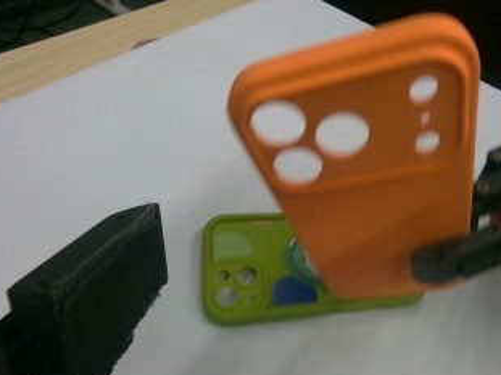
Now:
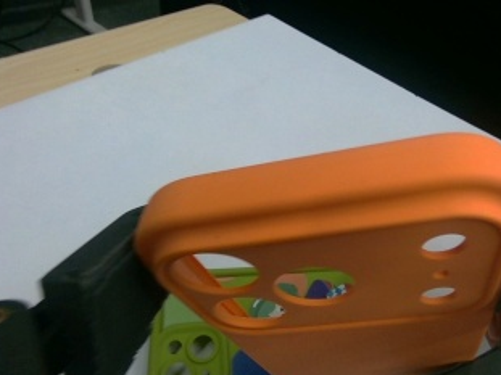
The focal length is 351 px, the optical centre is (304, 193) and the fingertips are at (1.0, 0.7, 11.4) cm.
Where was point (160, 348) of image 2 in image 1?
[212, 276]
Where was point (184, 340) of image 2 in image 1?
[231, 270]
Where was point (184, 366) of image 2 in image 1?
[233, 290]
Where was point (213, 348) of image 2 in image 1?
[256, 278]
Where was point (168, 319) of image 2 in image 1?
[217, 252]
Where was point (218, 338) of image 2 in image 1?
[260, 269]
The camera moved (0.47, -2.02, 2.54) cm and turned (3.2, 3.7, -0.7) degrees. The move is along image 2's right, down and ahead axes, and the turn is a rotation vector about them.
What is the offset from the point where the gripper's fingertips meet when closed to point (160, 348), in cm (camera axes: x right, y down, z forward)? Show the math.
In image 1: (212, 276)
Lens distortion: small
Without the rotation = (212, 276) rotated by (-3.2, -3.7, 0.7) degrees = (185, 298)
Parallax in y = 298 − 348 = -50 px
Pixels from centre = 298 − 193 = 105 px
Depth = (focal length × move down − pixels from centre × move ahead) ÷ parallax = (351 × (-2.02) − 105 × 2.54) ÷ (-50) = (-709.02 − 266.7) ÷ (-50) = -975.72 ÷ (-50) = 19.5 cm
Right of the camera = (x − centre x) × depth ÷ focal length = (160 − 304) × 19.5 ÷ 351 = -8.0 cm
Down from the camera = (y − centre y) × depth ÷ focal length = (348 − 193) × 19.5 ÷ 351 = 8.6 cm
From the fingertips = (right, down, depth) − fingertips = (-8.0, 8.6, 19.5) − (1.0, 0.7, 11.4) = (-9.0, 7.9, 8.1) cm
Is that point where the fingertips would close? no
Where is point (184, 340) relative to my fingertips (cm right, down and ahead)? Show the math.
In image 1: (231, 270)
Lens distortion: small
Without the rotation = (231, 270) rotated by (-3.2, -3.7, 0.7) degrees = (205, 291)
Parallax in y = 291 − 340 = -49 px
Pixels from centre = 291 − 193 = 98 px
Depth = (focal length × move down − pixels from centre × move ahead) ÷ parallax = (351 × (-2.02) − 98 × 2.54) ÷ (-49) = (-709.02 − 248.92) ÷ (-49) = -957.94 ÷ (-49) = 19.5 cm
Right of the camera = (x − centre x) × depth ÷ focal length = (184 − 304) × 19.5 ÷ 351 = -6.7 cm
Down from the camera = (y − centre y) × depth ÷ focal length = (340 − 193) × 19.5 ÷ 351 = 8.2 cm
From the fingertips = (right, down, depth) − fingertips = (-6.7, 8.2, 19.5) − (1.0, 0.7, 11.4) = (-7.7, 7.5, 8.1) cm
Is that point where the fingertips would close? no
